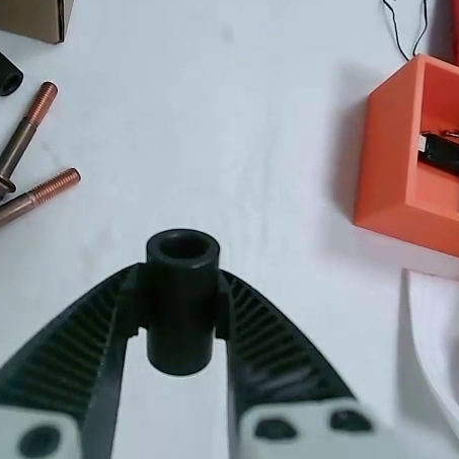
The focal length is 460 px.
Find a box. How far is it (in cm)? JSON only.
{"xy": [410, 201], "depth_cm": 24.8}
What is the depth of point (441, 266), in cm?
29.9
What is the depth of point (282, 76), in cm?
30.9
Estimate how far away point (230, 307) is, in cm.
11.9
